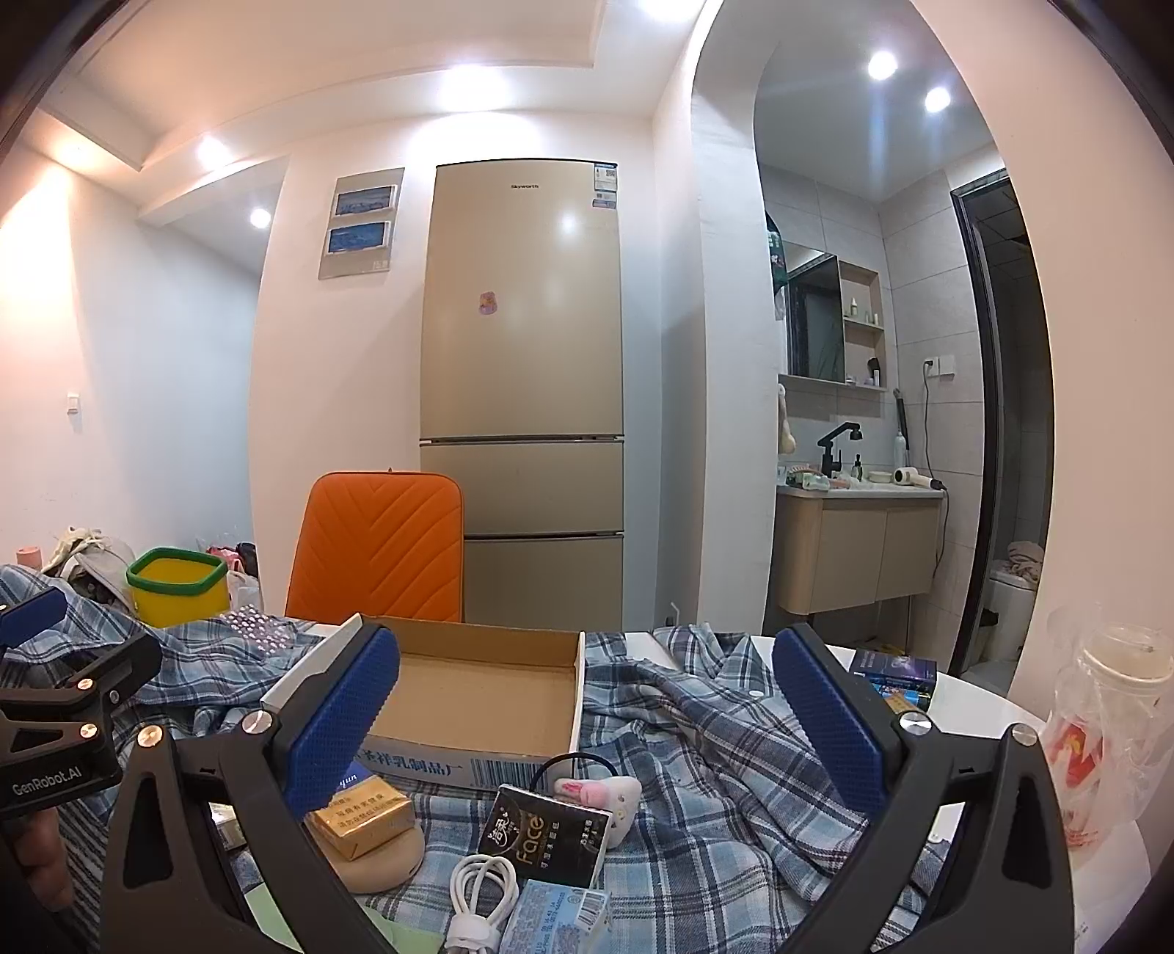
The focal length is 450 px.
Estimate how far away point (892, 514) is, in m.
1.316
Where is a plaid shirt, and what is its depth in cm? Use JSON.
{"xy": [739, 836], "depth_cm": 20.2}
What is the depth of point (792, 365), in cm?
162.5
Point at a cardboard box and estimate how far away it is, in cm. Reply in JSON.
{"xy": [483, 704], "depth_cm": 35.1}
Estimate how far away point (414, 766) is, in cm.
24.5
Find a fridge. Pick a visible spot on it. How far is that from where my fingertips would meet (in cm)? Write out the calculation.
Where the fingertips would meet: pixel (590, 619), depth ≈ 12.9 cm
Fridge: pixel (519, 339), depth ≈ 107.2 cm
Ahead = object depth - fingertip depth = 107.2 - 12.9 = 94.3 cm
Right of the fingertips ≈ -16.8 cm
Down from the fingertips ≈ -42.5 cm
Straight-line distance = sqrt(ahead^2 + right^2 + down^2) = sqrt(94.3^2 + (-16.8)^2 + (-42.5)^2) = 104.8 cm
